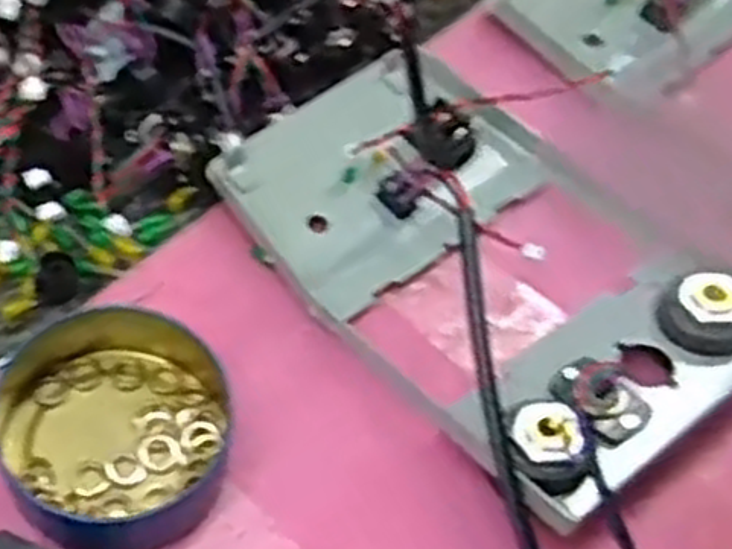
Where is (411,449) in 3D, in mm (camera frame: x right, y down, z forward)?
(16, 74, 463)

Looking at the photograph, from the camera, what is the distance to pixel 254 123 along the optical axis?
559mm

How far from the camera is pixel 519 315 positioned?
52.2 cm

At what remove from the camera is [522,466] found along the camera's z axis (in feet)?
1.438

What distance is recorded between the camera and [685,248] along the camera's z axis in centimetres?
54.6

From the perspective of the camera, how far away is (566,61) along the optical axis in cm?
60.4

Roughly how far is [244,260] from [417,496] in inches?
5.42

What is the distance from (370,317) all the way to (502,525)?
0.112 meters

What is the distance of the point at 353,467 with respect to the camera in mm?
459

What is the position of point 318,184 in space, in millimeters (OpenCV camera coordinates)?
(-26, -45, 544)

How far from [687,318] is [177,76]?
26.8 cm

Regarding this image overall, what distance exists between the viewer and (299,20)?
0.595 metres

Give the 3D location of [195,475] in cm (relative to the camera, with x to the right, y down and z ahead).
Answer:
(-7.1, 8.3, 43.7)

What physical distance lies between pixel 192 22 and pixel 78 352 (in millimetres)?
188

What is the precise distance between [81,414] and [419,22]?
311 millimetres

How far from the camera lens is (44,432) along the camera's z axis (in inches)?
17.39

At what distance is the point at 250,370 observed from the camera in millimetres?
479
